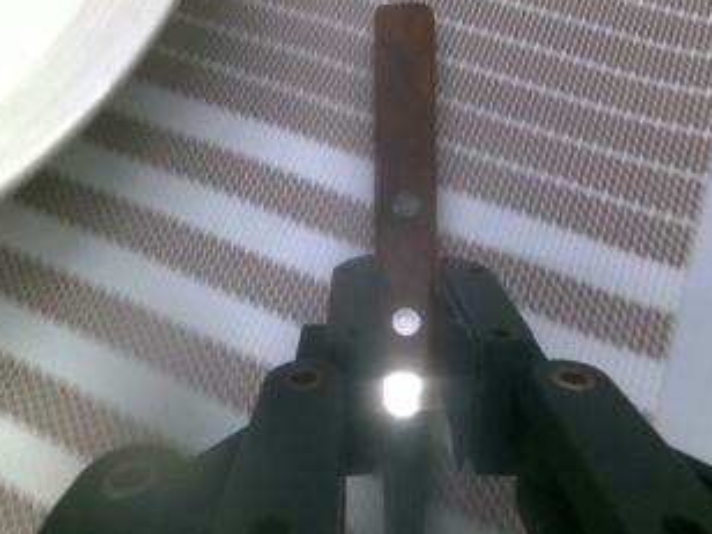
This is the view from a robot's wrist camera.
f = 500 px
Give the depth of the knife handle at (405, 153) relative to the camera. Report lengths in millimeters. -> Looks like 97 mm.
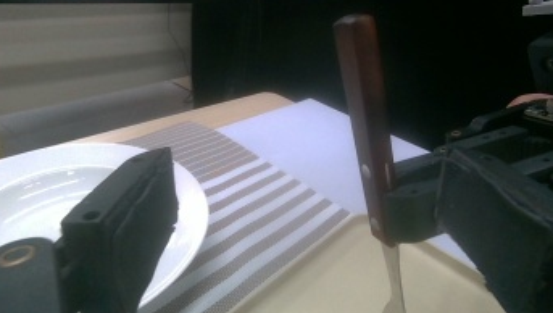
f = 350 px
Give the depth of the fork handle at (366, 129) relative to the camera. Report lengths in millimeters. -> Looks like 132 mm.
